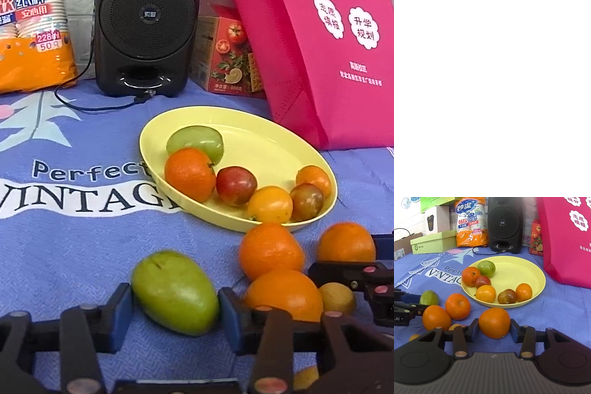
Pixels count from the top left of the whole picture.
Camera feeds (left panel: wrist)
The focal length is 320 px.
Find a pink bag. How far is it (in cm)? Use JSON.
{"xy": [327, 40], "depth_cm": 33.7}
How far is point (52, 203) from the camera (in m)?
0.215
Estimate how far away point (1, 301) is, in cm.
14.8
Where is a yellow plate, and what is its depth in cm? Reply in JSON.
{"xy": [271, 135], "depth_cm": 34.0}
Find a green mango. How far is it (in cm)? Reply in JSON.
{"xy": [175, 291], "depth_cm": 13.6}
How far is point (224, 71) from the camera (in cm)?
41.5
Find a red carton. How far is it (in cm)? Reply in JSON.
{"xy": [226, 58], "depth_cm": 40.3}
